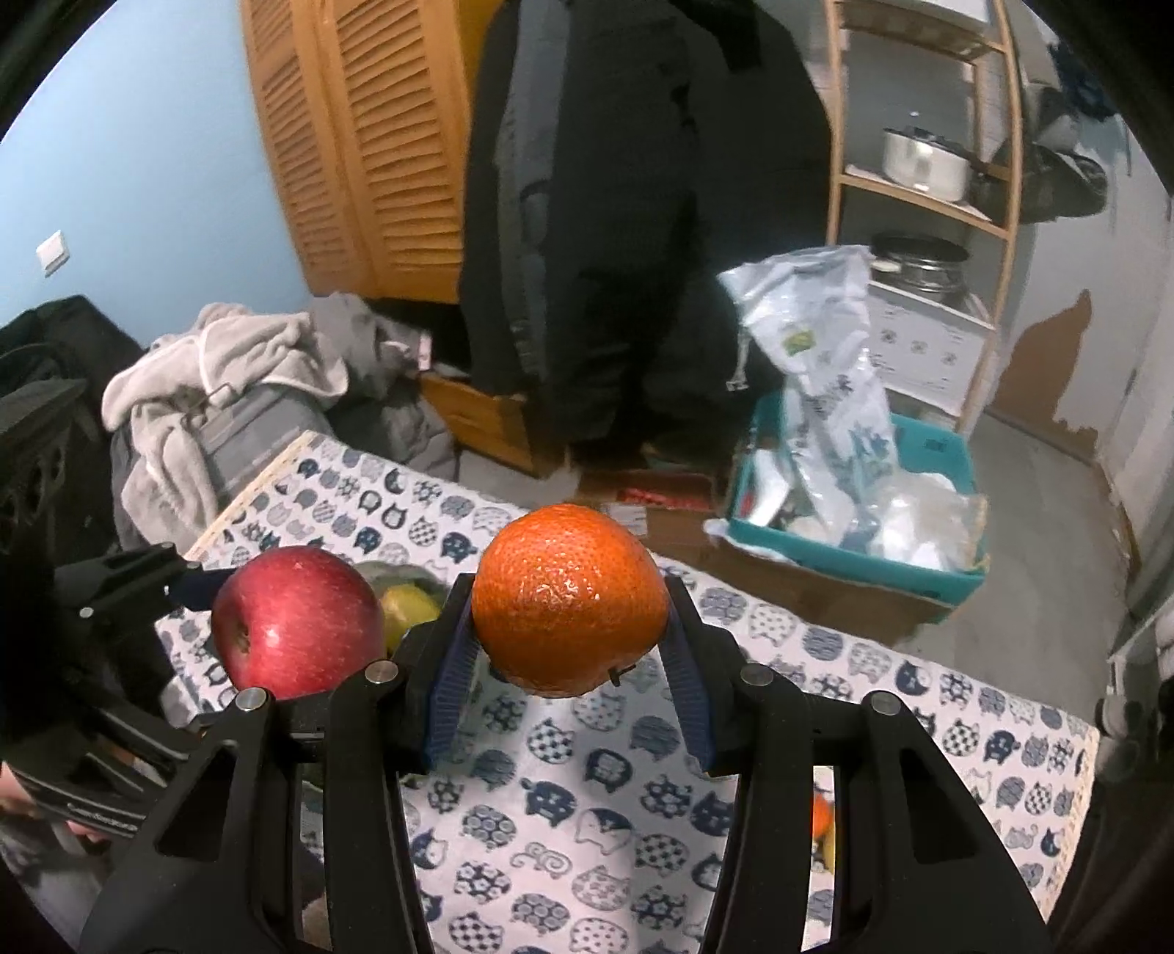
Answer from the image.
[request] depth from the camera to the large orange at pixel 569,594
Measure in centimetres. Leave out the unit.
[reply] 8.8
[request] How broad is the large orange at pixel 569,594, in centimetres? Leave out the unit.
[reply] 4.2
